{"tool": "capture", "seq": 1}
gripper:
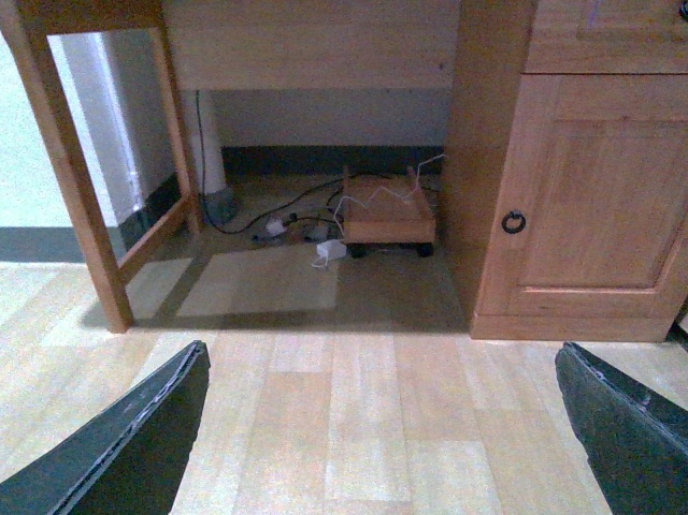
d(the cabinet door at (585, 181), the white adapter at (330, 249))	66.8 cm.
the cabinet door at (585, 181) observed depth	73.1 cm.
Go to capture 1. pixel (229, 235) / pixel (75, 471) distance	131.6 cm.
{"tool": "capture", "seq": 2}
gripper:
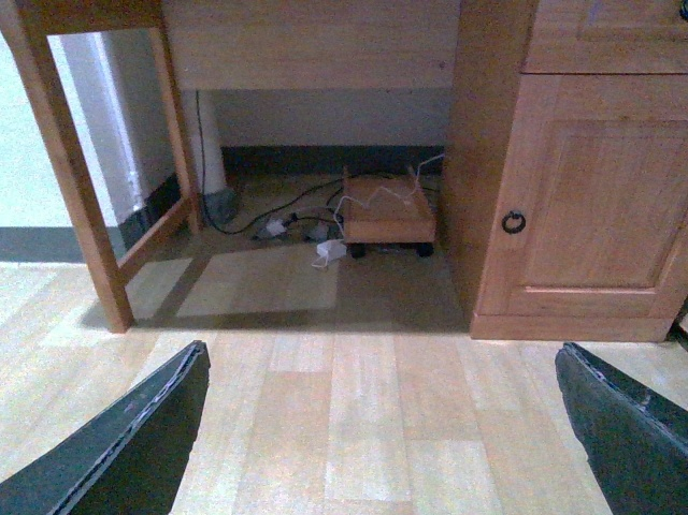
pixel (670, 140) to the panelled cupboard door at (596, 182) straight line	12.1 cm.
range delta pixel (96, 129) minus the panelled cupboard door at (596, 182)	31.3 cm.
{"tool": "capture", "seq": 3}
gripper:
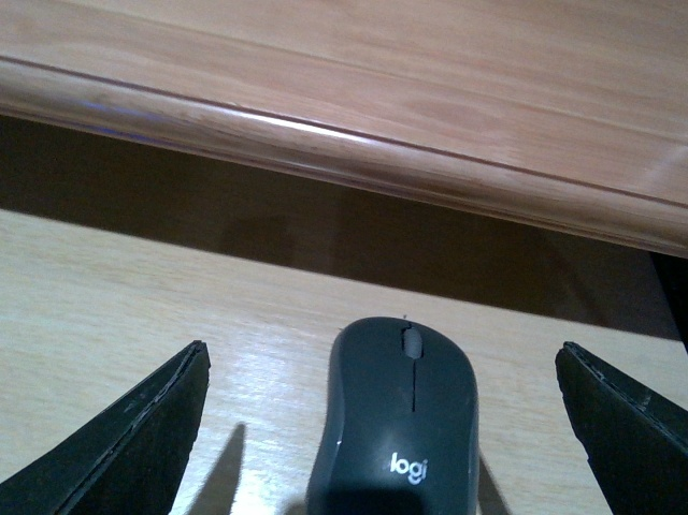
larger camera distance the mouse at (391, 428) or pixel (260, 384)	Pixel (260, 384).
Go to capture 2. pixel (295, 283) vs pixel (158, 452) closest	Pixel (158, 452).
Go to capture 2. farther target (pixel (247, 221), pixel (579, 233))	Pixel (247, 221).
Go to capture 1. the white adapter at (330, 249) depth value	121.1 cm.
